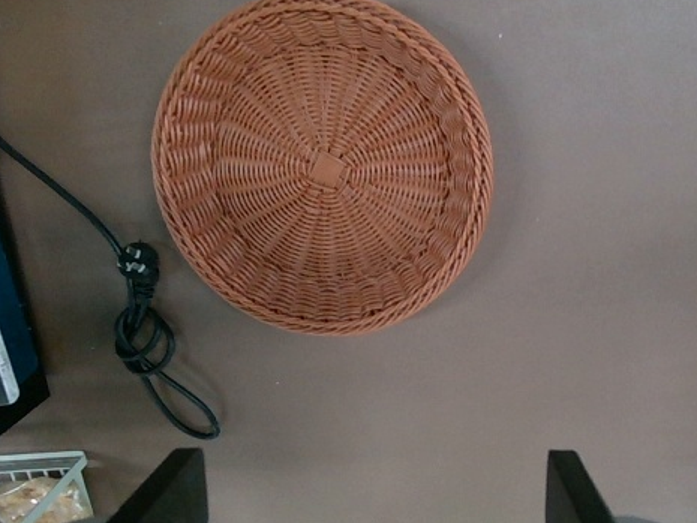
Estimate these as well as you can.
Operator question: how far should I jog the arm left/right and up/down to center on the round orange-brown wicker basket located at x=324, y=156?
=> 76 mm to the left, then 96 mm up
Estimate depth: the round orange-brown wicker basket.
=> approx. 530 mm
